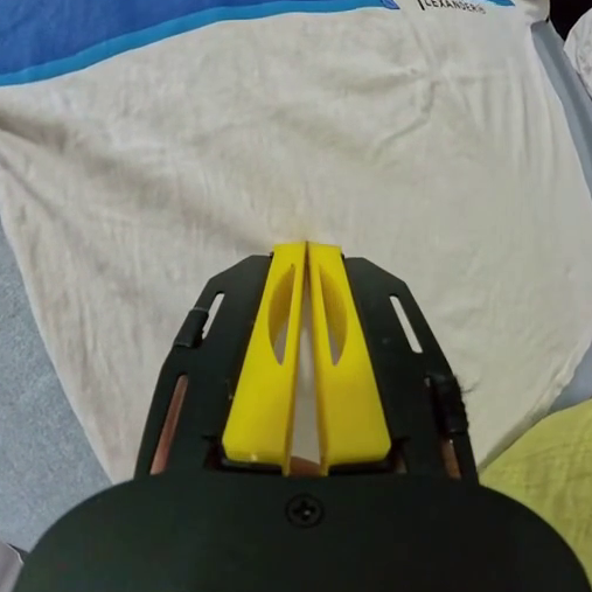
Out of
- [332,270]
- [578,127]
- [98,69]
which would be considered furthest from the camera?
[578,127]

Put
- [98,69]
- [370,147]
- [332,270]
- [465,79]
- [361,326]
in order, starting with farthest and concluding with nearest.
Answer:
[465,79], [370,147], [98,69], [332,270], [361,326]

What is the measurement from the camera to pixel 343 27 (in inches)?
7.41

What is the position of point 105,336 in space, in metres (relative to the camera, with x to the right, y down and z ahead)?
(-0.094, 0.022, 0.149)

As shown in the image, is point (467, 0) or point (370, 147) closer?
point (370, 147)

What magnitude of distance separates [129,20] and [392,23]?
205 mm

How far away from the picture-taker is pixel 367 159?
198 millimetres

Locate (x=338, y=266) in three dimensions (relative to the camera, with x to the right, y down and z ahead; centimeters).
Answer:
(1.4, -1.0, 10.9)

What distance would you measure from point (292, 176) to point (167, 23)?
126 mm

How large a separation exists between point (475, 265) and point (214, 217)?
20.1 centimetres

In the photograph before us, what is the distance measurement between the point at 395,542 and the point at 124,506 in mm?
47

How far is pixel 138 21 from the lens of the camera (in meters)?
0.139

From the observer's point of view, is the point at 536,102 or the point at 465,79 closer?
the point at 465,79

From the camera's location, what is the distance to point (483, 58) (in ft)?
0.812

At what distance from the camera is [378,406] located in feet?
0.236

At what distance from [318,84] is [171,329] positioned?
17.3 centimetres

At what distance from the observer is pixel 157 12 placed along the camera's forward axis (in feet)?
0.466

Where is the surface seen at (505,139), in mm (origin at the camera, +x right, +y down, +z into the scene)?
(203, -146, 255)

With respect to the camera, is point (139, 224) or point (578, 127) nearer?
point (139, 224)

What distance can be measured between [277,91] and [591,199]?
1.526 feet

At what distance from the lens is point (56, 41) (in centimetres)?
12.2

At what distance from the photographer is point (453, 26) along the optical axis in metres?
0.233

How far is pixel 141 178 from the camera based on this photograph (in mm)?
151
